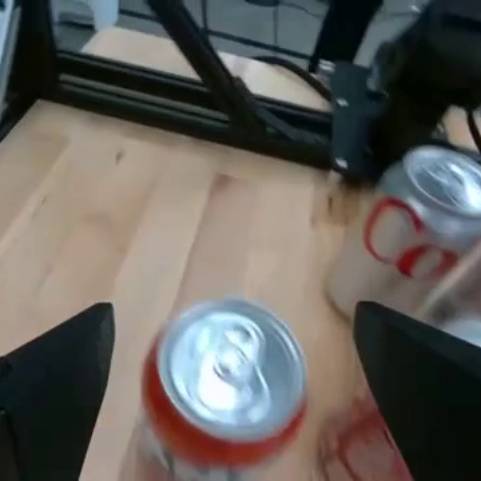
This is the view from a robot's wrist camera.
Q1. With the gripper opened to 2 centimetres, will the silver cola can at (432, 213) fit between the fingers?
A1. no

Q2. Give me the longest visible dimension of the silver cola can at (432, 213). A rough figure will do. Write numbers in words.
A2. thirteen centimetres

